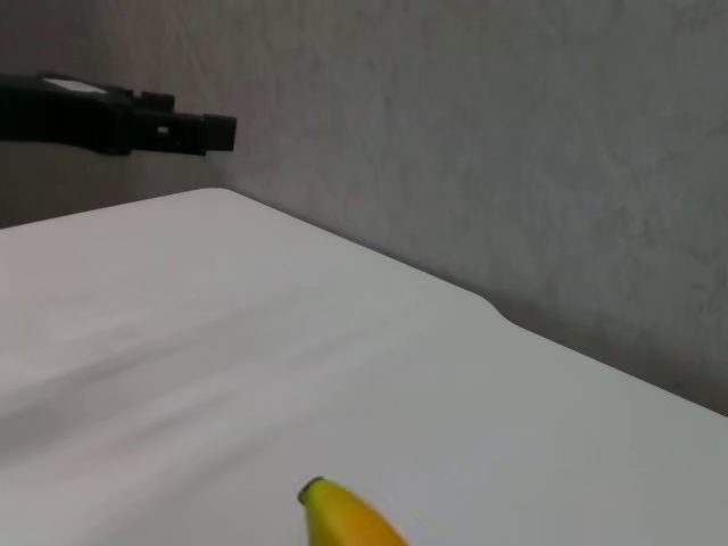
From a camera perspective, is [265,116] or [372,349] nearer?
[372,349]

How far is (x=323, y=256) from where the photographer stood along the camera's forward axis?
2.538ft

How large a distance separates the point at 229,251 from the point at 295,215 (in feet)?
0.468

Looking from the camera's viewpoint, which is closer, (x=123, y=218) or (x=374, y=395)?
(x=374, y=395)

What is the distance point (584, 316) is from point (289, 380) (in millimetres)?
290

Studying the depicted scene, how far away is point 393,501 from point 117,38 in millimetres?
846

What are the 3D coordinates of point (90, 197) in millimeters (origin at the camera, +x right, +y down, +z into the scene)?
(-492, -135, 1216)

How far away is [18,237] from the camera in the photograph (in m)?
0.738

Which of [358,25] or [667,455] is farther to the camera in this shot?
[358,25]

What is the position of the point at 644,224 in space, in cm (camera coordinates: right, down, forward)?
(23.2, -4.3, 59.0)

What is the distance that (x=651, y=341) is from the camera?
2.031ft

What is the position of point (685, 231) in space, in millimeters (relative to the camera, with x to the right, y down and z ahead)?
(257, -35, 570)

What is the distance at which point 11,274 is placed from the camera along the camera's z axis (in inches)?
25.98

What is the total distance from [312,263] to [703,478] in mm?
429

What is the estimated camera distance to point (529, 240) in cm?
66.7

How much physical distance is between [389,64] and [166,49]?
1.277ft

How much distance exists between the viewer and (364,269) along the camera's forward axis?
29.73 inches

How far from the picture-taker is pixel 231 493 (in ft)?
1.421

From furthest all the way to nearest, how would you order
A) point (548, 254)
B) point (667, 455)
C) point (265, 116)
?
point (265, 116) → point (548, 254) → point (667, 455)

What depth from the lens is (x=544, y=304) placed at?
679 mm

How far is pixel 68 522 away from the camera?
0.400m

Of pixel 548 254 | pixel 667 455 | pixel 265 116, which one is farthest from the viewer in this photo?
pixel 265 116

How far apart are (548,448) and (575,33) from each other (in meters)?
0.339
